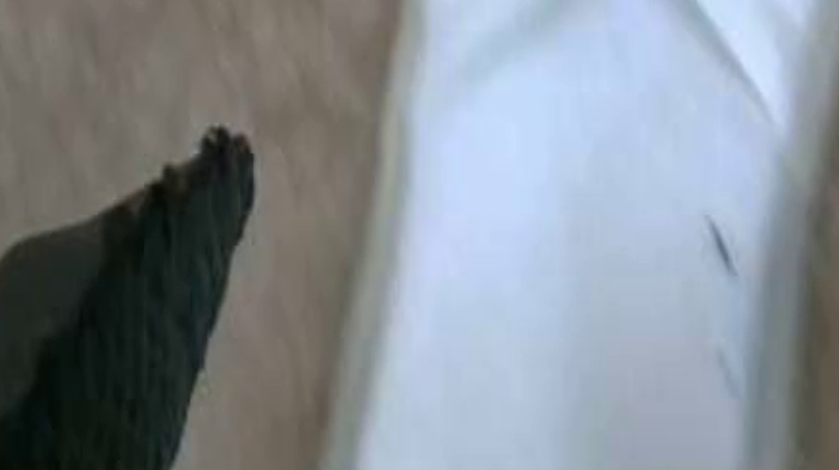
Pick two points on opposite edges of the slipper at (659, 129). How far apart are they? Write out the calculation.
Actual span: about 9.4 cm
Opposite edges: (392, 88), (821, 155)
Span in pixels = sqrt((821 - 392)^2 + (155 - 88)^2) = 434 px
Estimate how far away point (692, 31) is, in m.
0.197
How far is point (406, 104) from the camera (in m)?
0.205
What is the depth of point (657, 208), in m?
0.184
